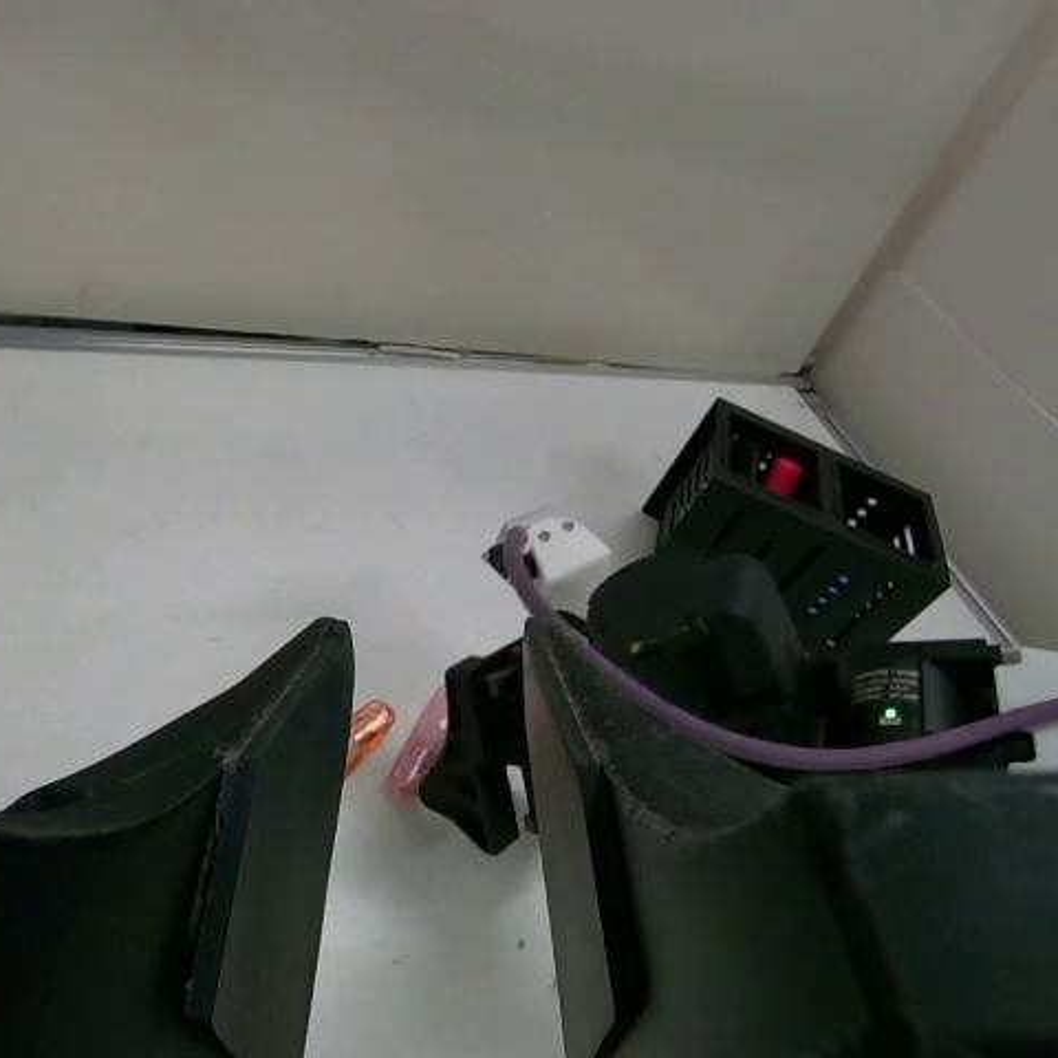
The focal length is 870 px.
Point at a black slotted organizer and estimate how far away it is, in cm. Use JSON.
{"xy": [847, 538], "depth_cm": 59.3}
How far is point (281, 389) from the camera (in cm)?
70.3
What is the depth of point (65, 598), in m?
0.511
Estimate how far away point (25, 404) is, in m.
0.602
